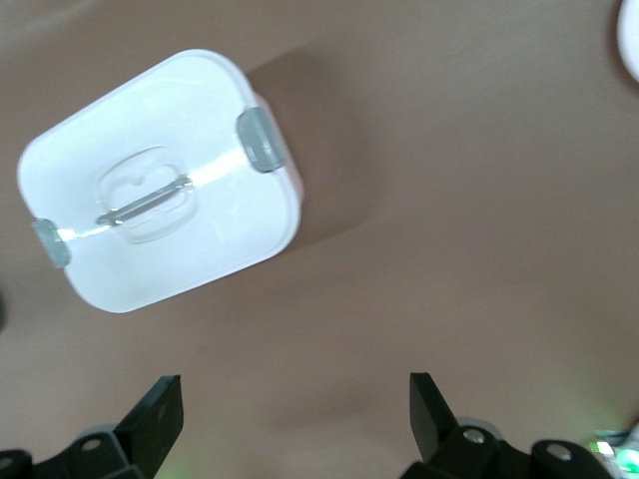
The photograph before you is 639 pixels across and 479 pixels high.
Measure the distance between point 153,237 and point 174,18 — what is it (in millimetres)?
317

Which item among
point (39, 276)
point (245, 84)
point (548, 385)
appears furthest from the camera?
point (39, 276)

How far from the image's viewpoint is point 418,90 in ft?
1.64

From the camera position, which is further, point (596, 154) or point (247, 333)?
point (247, 333)

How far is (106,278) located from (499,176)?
525 millimetres

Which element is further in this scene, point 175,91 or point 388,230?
point 388,230

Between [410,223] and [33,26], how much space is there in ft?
2.07

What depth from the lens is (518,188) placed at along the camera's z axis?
50.9 cm

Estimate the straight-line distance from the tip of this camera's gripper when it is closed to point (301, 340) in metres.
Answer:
0.48

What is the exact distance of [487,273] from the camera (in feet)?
1.79

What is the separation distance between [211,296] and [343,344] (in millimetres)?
232

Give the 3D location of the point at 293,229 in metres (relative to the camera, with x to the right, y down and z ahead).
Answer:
(-0.032, -0.013, 0.426)

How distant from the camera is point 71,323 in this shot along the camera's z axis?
2.349ft

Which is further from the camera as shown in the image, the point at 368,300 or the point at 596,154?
the point at 368,300

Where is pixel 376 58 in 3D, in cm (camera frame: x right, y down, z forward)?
(7.2, -23.8, 50.1)

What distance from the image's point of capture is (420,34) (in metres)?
0.48

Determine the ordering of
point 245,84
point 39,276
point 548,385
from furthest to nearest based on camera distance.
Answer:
point 39,276 → point 548,385 → point 245,84

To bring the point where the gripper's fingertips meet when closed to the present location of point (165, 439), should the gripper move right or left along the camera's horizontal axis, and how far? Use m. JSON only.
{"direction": "left", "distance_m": 0.044}

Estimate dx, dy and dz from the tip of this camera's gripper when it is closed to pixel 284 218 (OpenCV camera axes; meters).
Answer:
(-0.030, -0.085, 0.255)

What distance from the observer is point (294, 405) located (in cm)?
66.7

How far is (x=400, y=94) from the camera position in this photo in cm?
50.7

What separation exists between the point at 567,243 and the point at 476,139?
0.19 m

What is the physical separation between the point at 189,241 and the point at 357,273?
25.2 centimetres

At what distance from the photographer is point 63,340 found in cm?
73.1

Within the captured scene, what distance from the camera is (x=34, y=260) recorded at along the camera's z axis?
69.4 cm

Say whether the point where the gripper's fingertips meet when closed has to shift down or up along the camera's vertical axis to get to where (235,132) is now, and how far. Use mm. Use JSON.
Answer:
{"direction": "up", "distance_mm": 174}

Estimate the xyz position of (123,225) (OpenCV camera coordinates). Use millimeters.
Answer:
(-238, -19, 461)
